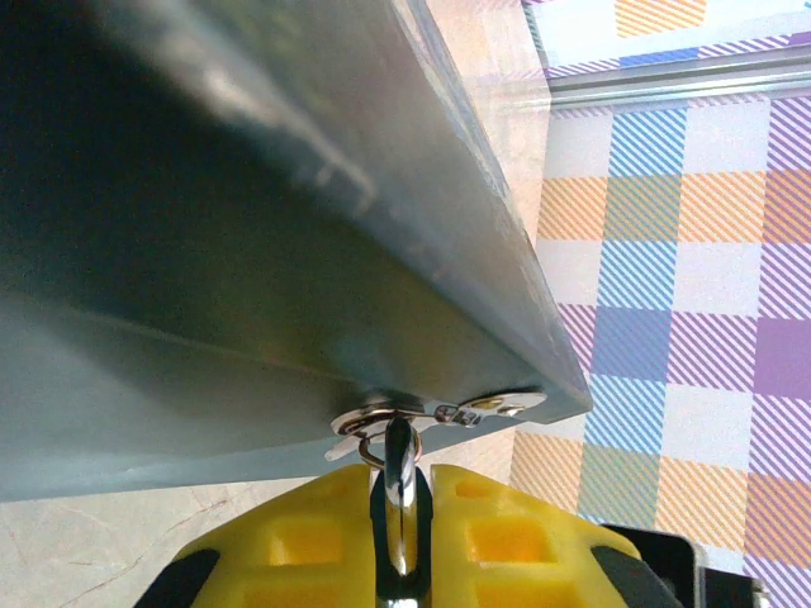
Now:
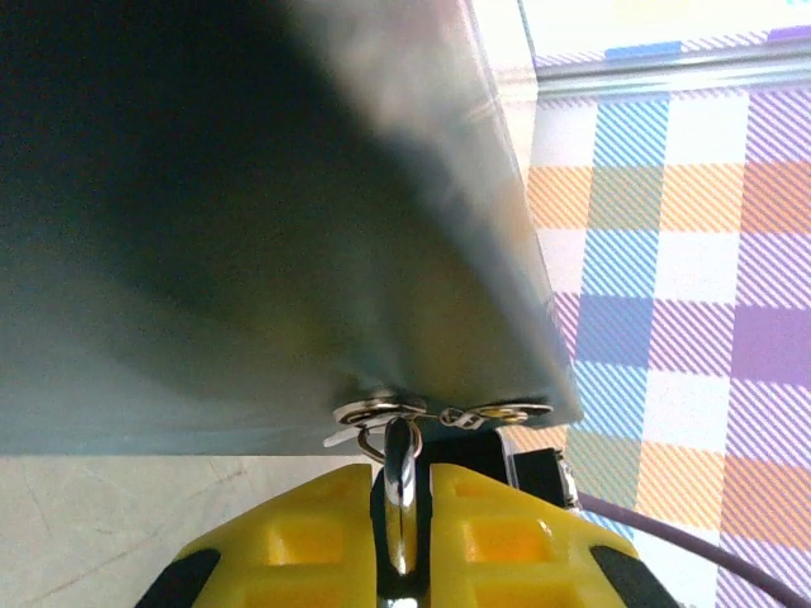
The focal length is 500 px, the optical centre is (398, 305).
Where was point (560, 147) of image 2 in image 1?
[575, 157]
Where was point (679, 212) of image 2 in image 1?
[698, 222]
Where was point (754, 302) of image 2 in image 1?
[778, 314]
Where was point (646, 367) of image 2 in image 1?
[665, 382]
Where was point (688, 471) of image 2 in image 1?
[709, 489]
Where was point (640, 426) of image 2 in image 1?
[658, 441]
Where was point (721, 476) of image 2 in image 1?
[744, 495]
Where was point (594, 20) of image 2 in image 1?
[607, 31]
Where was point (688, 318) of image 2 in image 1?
[708, 331]
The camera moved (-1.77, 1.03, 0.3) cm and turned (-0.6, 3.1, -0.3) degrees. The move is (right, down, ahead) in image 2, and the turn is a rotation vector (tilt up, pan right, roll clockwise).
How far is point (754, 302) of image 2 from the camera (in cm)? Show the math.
Match in image 1: (778, 314)
Lens distortion: small
With the camera's turn undone = (778, 314) rotated by (0.6, -3.1, 0.3) degrees = (737, 310)
Parallax in x = 737 − 754 = -17 px
Pixels from centre = 737 − 398 = 339 px
Depth = (focal length × move right − pixels from centre × move ahead) ÷ parallax = (500 × (-1.77) − 339 × 0.3) ÷ (-17) = (-885 − 101.7) ÷ (-17) = -986.7 ÷ (-17) = 58.0 cm
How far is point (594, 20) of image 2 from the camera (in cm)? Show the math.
Match in image 1: (607, 31)
Lens distortion: small
With the camera's turn undone = (607, 31) rotated by (0.6, -3.1, 0.3) degrees = (578, 31)
Parallax in x = 578 − 594 = -16 px
Pixels from centre = 578 − 398 = 180 px
Depth = (focal length × move right − pixels from centre × move ahead) ÷ parallax = (500 × (-1.77) − 180 × 0.3) ÷ (-16) = (-885 − 54) ÷ (-16) = -939 ÷ (-16) = 58.7 cm
